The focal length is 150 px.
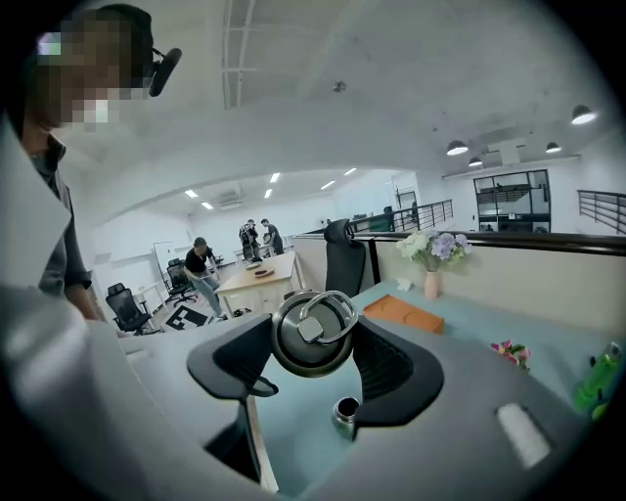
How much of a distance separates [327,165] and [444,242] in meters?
2.52

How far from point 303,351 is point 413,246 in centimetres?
57.2

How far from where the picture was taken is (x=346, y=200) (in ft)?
18.00

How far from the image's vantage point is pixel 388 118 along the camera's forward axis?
2.58 meters

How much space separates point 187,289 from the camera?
302.1 centimetres

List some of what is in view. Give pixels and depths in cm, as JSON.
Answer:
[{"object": "lid", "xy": [314, 332], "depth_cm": 9.2}]

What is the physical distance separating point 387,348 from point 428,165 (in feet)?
18.43

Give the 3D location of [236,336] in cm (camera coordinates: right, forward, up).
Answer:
(-4.2, 6.6, -5.0)

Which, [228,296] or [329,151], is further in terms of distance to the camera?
[329,151]

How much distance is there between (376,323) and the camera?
0.286 feet

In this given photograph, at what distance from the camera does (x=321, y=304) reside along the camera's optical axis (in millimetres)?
103

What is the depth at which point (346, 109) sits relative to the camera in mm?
2271

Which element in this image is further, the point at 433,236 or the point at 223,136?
the point at 223,136

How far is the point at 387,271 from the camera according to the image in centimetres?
80.9

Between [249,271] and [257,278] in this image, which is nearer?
[257,278]

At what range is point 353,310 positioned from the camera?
10.2 centimetres

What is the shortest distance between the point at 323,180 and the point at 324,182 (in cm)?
8.0

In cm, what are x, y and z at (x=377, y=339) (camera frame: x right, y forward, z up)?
(3.6, 7.3, -5.5)
